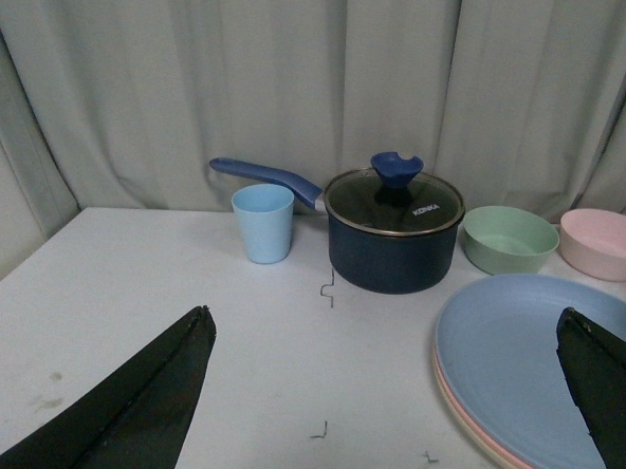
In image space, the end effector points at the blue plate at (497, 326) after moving down.
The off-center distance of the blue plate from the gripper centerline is 15.7cm right.
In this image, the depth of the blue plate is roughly 43.8cm.
